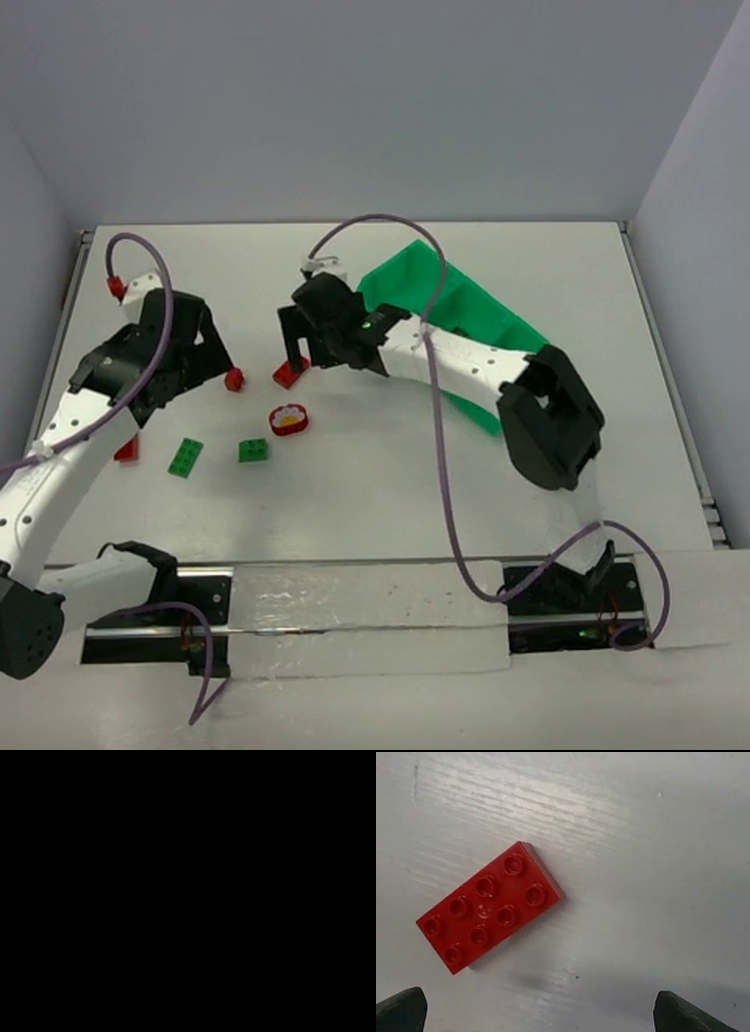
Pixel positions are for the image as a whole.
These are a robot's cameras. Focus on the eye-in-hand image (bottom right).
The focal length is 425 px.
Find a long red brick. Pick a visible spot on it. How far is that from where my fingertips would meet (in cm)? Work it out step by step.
Where the fingertips would meet: at (538, 1000), depth: about 14.9 cm
Long red brick: at (489, 905), depth: about 18.7 cm
Forward = object depth - fingertip depth = 18.7 - 14.9 = 3.8 cm
Right of the fingertips: about -2.3 cm
Down from the fingertips: about -3.7 cm
Straight-line distance = sqrt(forward^2 + right^2 + down^2) = sqrt(3.8^2 + (-2.3)^2 + (-3.7)^2) = 5.8 cm
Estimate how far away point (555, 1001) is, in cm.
21.2
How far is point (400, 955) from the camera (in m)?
0.222
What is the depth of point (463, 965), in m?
0.197
